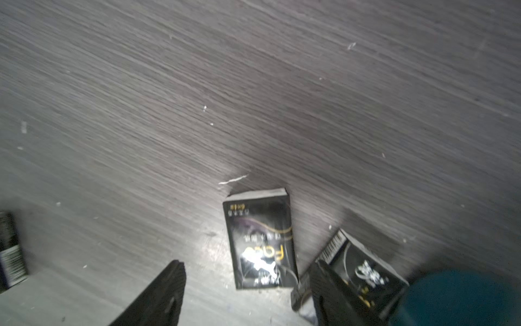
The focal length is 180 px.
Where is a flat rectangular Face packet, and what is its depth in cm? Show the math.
Position in the image: (260, 240)
Edges: (229, 243), (292, 237)
Apparent span = sqrt((292 - 229)^2 + (243 - 237)^2) = 63 px
Actual span: about 4.5 cm
Depth = focal length * actual span / apparent span = 180 * 4.5 / 63 = 12.9 cm
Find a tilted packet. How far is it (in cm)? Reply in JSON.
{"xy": [358, 271], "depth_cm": 12.3}
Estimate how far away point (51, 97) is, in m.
0.155
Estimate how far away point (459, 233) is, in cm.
13.3
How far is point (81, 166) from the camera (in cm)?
15.9
